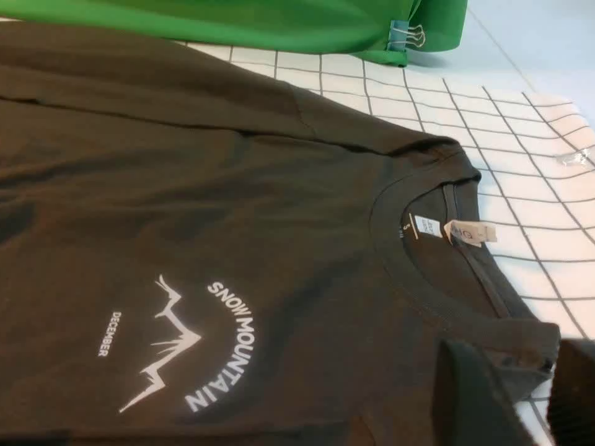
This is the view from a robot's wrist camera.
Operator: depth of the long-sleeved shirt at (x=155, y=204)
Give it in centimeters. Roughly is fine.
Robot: 37
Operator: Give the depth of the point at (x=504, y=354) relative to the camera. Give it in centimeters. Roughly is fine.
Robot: 31
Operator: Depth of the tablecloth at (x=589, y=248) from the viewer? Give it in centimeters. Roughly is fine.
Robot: 41
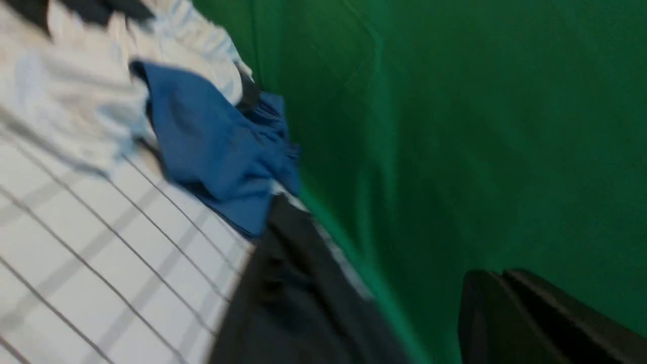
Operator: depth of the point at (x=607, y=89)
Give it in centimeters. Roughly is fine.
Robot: 50
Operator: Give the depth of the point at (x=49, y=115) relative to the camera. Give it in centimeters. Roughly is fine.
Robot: 32
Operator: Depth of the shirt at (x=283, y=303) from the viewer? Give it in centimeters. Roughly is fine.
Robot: 44
